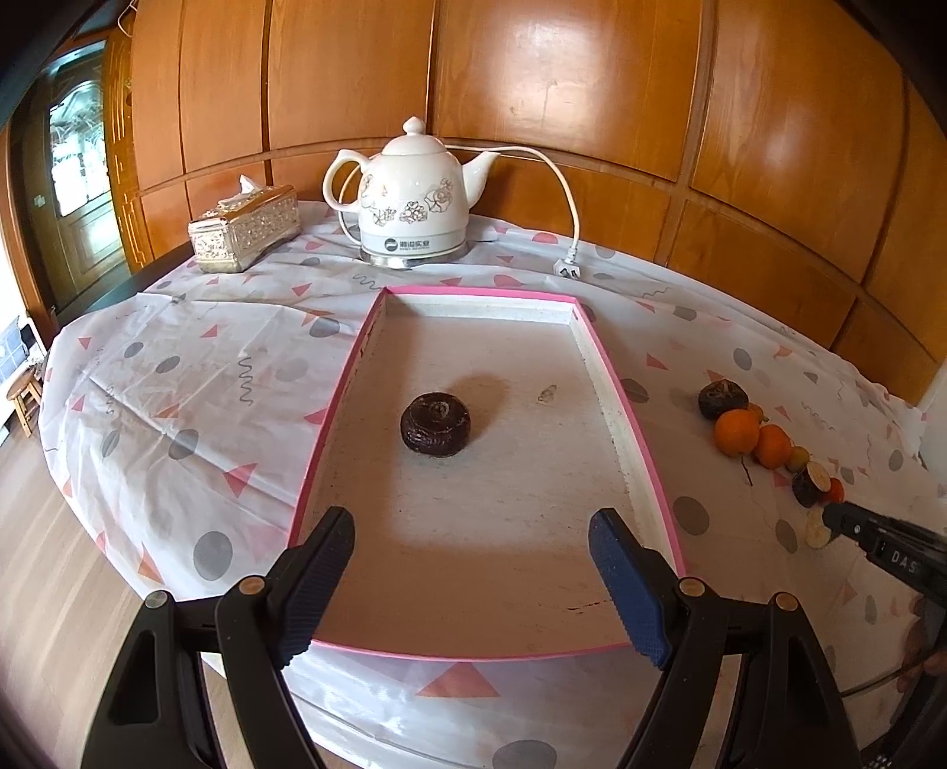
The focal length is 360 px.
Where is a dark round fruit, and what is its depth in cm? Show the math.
Position in the image: (435, 423)
Edge pixels: (400, 424), (470, 424)
Apparent size = 470 - 400 = 70 px
Real size ≈ 4.1 cm
Depth = focal length × real size / apparent size = 360 × 4.1 / 70 = 21.1 cm
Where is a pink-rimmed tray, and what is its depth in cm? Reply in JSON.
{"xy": [472, 562], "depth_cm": 17.4}
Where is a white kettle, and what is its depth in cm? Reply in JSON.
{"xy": [415, 199], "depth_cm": 36.9}
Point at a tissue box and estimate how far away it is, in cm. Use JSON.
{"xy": [235, 233], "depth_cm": 39.9}
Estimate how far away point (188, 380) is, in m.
0.262
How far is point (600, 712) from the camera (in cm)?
11.9
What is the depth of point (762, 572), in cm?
16.8
